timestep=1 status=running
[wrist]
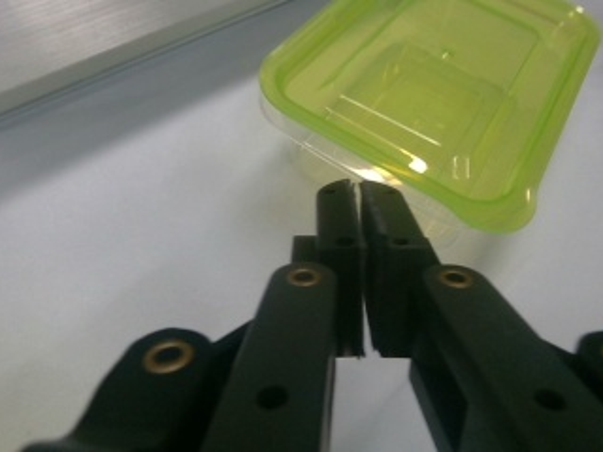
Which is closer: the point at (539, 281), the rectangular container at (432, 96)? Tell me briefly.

The point at (539, 281).

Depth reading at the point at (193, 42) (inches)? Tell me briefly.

Looks like 9.1 inches.

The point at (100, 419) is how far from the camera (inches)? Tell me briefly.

Close to 2.1 inches.

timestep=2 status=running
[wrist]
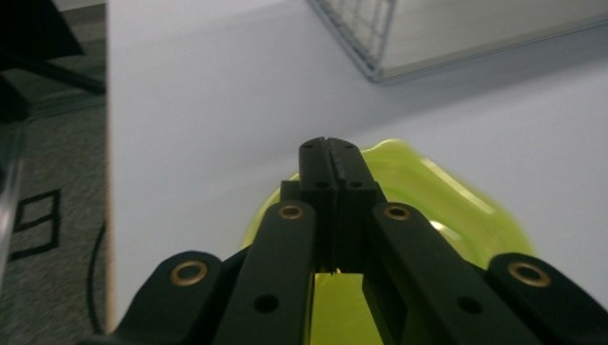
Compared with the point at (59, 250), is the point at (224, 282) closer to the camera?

yes

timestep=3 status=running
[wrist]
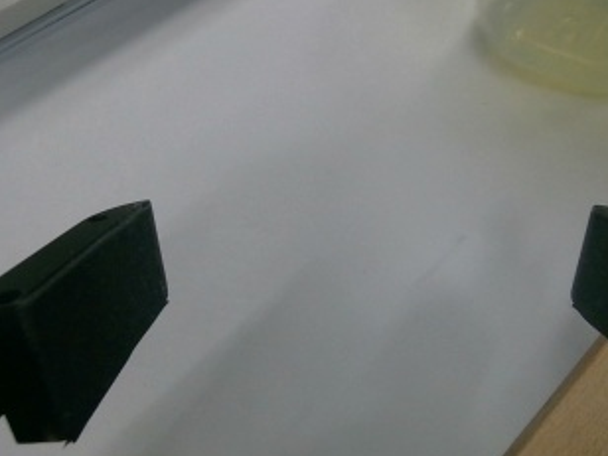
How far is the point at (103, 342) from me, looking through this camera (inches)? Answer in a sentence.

The point at (103, 342) sits about 2.9 inches away.

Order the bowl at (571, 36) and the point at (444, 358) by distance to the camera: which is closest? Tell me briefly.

The point at (444, 358), by the look of it.

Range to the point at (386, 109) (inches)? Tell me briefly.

6.2 inches from the camera.

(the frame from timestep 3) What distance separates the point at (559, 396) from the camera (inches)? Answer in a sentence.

It's roughly 4.1 inches from the lens.

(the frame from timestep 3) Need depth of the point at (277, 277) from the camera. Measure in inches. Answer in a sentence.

The depth is 5.1 inches.

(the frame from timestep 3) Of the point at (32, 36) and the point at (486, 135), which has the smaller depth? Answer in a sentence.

The point at (486, 135) is closer.

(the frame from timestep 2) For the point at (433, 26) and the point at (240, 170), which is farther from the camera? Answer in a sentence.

The farther one is the point at (433, 26).

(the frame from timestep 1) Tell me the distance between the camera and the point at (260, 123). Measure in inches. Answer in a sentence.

The point at (260, 123) sits about 8.2 inches away.

